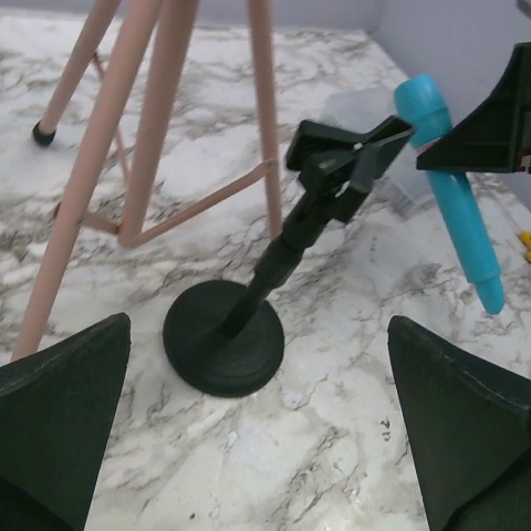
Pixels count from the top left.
Is the pink music stand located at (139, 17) left or right of the robot hand?

Left.

What advance is still needed to bring the fingertips level with the pink music stand (mm)?

128 mm.

